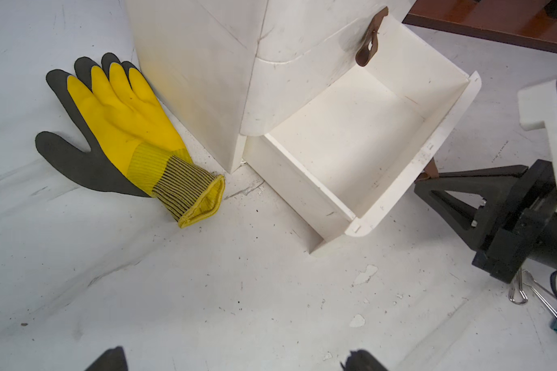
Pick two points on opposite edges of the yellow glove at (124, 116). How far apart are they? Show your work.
True size ≈ 23.2 cm
Edges: (79, 59), (205, 217)
Size in the image = sqrt((205 - 79)^2 + (217 - 59)^2) = 202 px
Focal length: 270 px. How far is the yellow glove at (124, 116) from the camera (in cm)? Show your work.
Distance = focal length * true size / size in the image = 270 * 23.2 / 202 = 31.0 cm
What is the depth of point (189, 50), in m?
0.23
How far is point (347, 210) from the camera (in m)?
0.23
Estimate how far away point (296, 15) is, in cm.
14.9
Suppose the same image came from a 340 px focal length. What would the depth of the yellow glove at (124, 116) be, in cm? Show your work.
Distance = focal length * true size / size in the image = 340 * 23.2 / 202 = 39.0 cm
